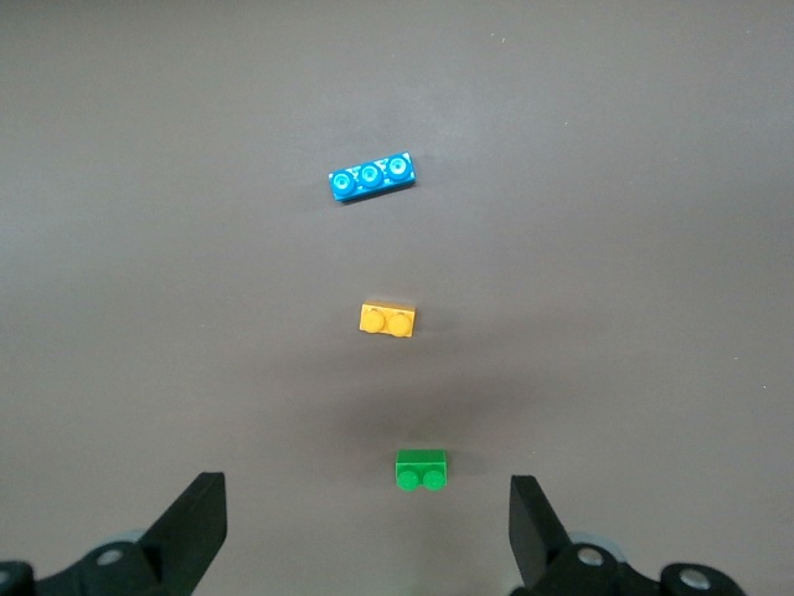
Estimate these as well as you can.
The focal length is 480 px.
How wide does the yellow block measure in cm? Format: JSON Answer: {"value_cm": 3.7}
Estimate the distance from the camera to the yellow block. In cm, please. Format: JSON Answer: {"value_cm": 56.3}
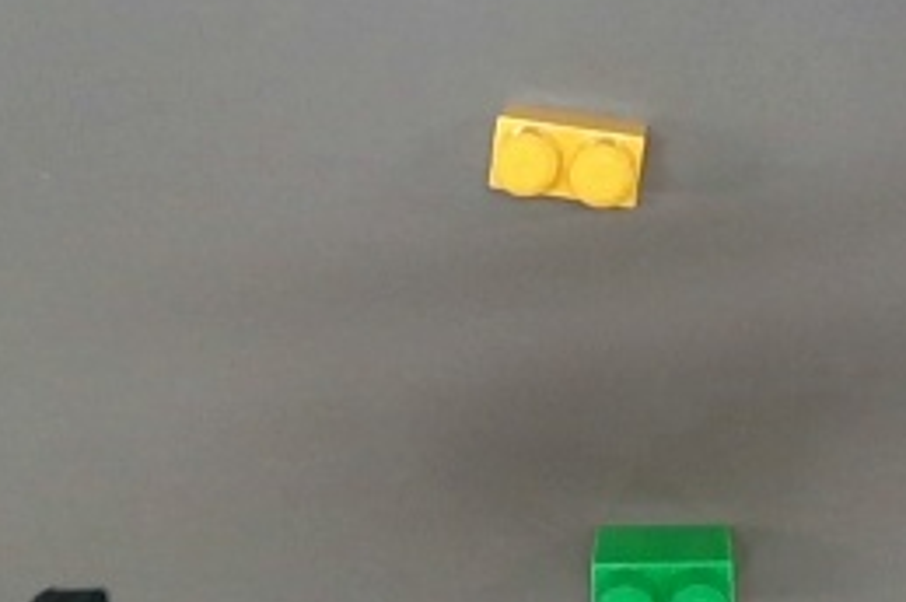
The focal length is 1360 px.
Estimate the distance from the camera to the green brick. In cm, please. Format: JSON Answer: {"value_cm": 59.5}
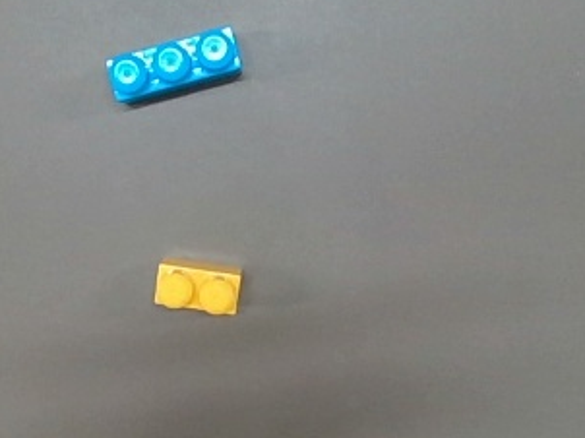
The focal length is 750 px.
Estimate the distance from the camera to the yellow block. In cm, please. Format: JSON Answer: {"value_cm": 56.3}
